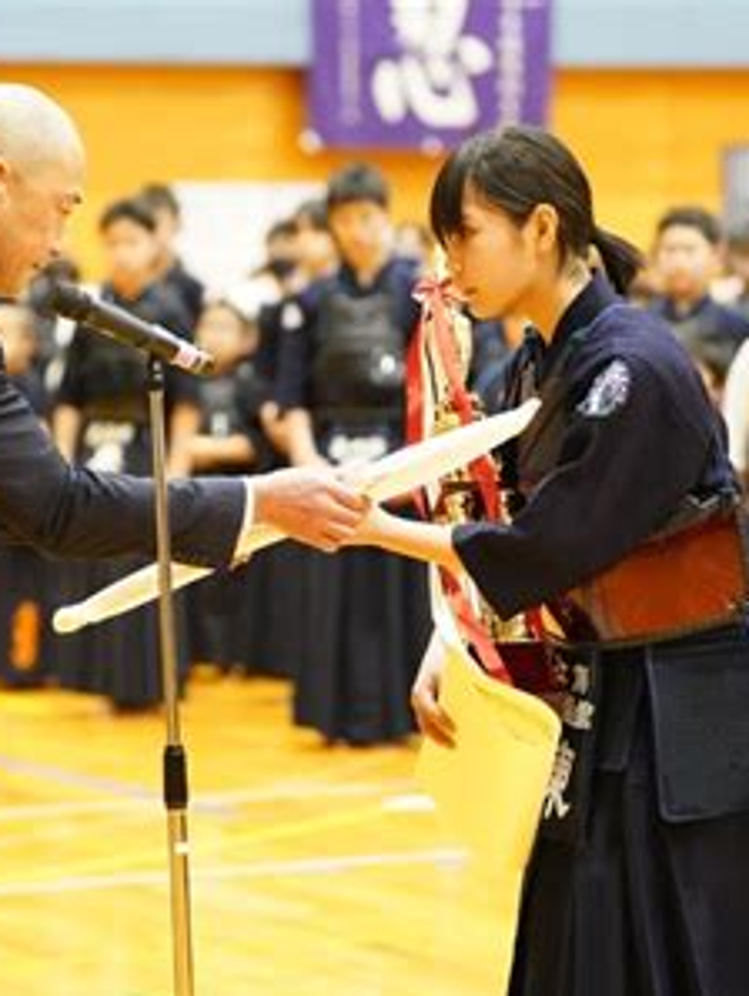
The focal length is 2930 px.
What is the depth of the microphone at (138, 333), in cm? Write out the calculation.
Opposite edges: (45, 289), (212, 366)
Real span across the line of sight ≈ 27.6 cm
Apparent span = √((212 - 45)² + (366 - 289)²) = 184 px
Distance from the camera = focal length × real span / apparent span = 2930 × 27.6 / 184 = 439.5 cm
